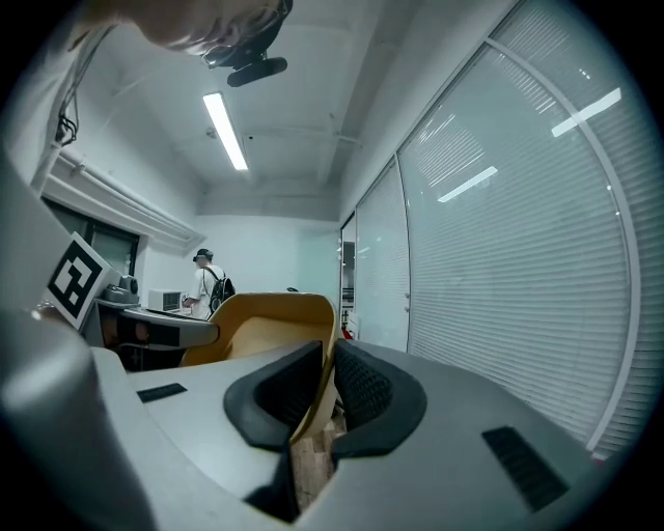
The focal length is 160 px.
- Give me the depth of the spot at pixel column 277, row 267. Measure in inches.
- Roughly 112.5 in from the viewpoint.
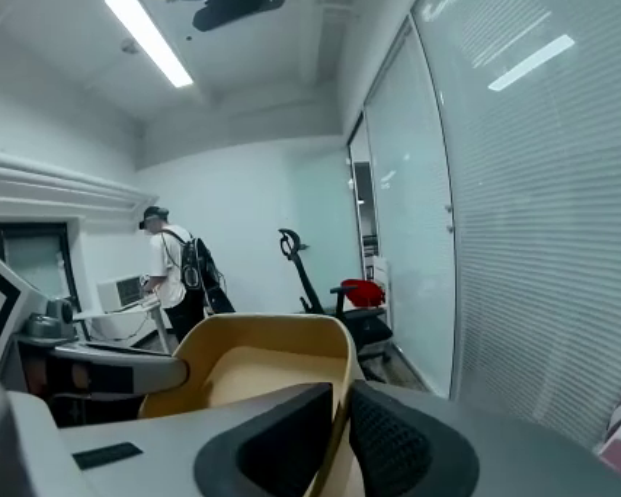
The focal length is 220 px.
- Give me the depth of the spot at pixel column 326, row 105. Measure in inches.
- Roughly 114.4 in from the viewpoint.
